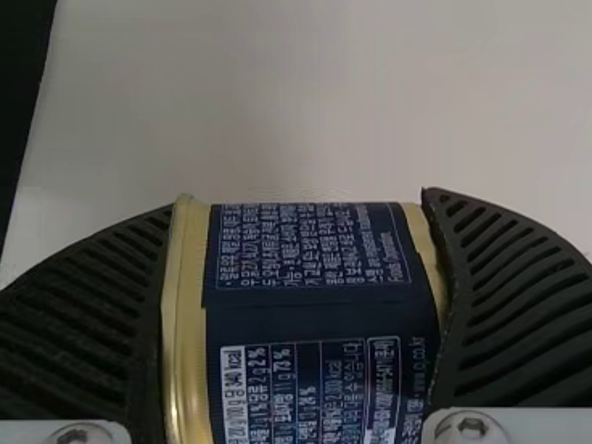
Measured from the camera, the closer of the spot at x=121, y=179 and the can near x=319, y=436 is the can near x=319, y=436.
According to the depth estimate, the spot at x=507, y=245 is 10.2 cm from the camera.
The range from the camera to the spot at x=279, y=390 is 9.4 cm.
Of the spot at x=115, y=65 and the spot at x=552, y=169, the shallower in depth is the spot at x=115, y=65.
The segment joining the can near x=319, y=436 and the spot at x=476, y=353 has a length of 3.1 cm.
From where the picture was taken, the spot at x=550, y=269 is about 9.5 cm away.
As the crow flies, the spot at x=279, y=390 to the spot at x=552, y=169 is 17.2 cm.
